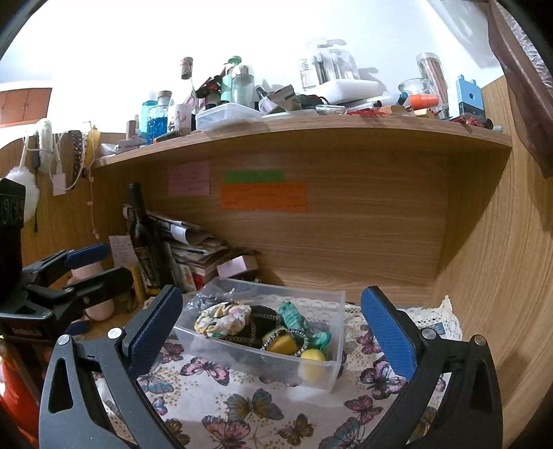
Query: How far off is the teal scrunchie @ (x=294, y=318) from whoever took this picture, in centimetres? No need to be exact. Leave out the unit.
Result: 30
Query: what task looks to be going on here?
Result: Looks like the gripper is reaching toward a bin of scrunchies and other small items, maybe to pick one out or drop one in.
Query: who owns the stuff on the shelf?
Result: can't tell from the photo
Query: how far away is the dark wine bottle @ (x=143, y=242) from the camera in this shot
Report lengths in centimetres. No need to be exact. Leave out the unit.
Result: 38
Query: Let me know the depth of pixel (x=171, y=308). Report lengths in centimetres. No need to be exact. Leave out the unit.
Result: 9
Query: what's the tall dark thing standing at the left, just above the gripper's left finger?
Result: It's a dark wine bottle.
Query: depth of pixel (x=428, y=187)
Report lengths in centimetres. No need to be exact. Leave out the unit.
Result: 35
